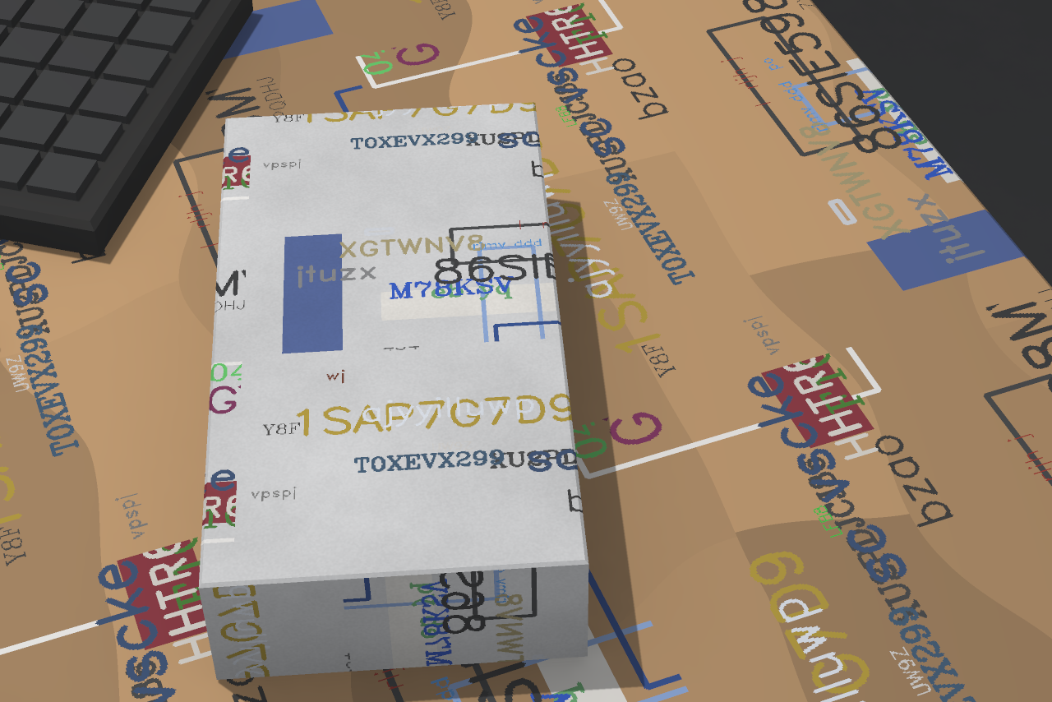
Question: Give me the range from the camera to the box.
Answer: Approx. 52 centimeters.

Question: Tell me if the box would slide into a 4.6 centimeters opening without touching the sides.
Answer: No.

